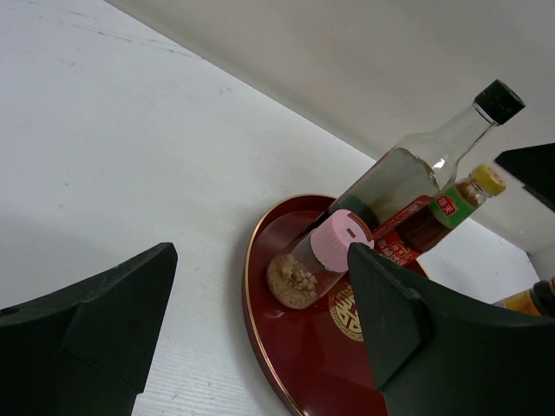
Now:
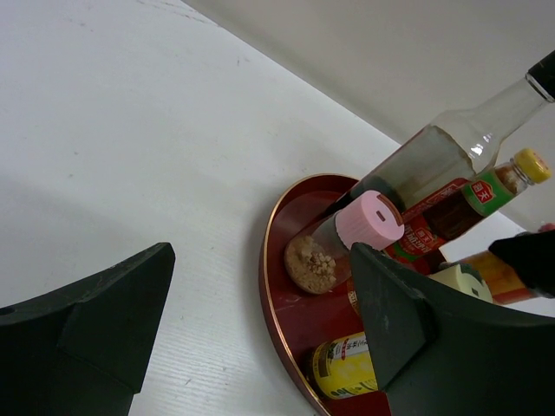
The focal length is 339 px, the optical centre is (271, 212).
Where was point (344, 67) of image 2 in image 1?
[322, 92]
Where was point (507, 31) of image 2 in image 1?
[469, 57]
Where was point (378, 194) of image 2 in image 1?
[349, 213]
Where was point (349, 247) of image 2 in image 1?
[324, 262]
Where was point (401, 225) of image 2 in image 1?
[371, 241]
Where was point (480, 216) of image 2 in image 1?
[448, 228]
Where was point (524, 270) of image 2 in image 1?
moved
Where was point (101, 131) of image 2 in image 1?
[90, 162]
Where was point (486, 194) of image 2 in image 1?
[450, 208]
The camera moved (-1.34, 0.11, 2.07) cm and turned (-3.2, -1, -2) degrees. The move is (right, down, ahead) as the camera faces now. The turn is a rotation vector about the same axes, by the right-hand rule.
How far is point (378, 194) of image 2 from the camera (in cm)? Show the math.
In image 1: (349, 213)
Lens distortion: small
Corrected for the turn = (349, 213) rotated by (3.2, 1, 2) degrees = (356, 197)
Disparity in x = 356 - 378 = -22 px
Pixels from centre = 356 - 271 = 85 px
Depth = (focal length * move right - pixels from centre * move ahead) / disparity = (339 * (-1.34) - 85 * 2.07) / (-22) = (-454.26 - 175.95) / (-22) = -630.21 / (-22) = 28.6 cm
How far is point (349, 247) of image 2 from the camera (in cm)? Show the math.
In image 1: (324, 262)
Lens distortion: small
Corrected for the turn = (324, 262) rotated by (3.2, 1, 2) degrees = (328, 245)
Disparity in x = 328 - 349 = -21 px
Pixels from centre = 328 - 271 = 57 px
Depth = (focal length * move right - pixels from centre * move ahead) / disparity = (339 * (-1.34) - 57 * 2.07) / (-21) = (-454.26 - 117.99) / (-21) = -572.25 / (-21) = 27.2 cm
